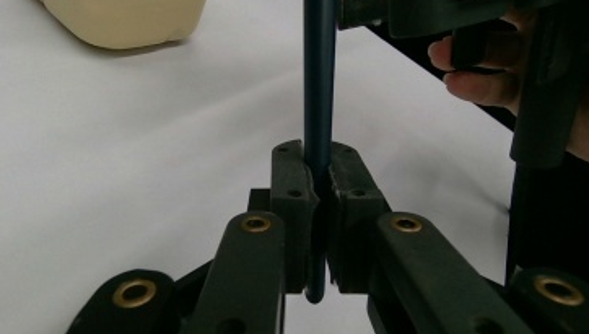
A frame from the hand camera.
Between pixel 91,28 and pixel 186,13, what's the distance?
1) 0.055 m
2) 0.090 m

1

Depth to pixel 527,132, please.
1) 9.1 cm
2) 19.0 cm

2

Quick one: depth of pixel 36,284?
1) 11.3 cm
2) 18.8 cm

1

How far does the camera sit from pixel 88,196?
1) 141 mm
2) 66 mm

1

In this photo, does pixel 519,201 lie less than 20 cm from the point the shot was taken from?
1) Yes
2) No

2

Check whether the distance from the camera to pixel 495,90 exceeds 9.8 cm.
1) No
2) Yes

2

